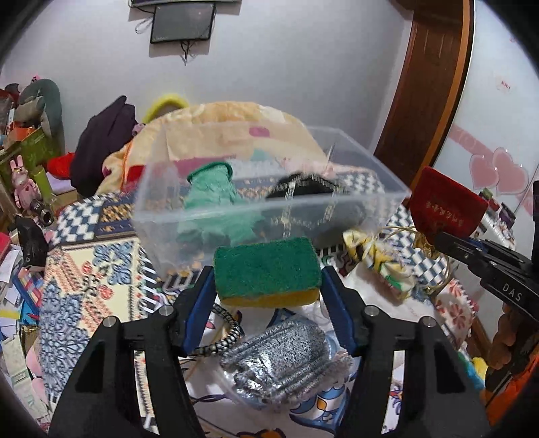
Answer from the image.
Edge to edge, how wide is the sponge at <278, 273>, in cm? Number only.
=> 3.9
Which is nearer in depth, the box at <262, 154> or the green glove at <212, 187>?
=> green glove
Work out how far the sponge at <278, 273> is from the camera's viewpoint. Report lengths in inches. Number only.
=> 4.4
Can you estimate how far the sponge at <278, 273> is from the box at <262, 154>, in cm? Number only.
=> 20.7
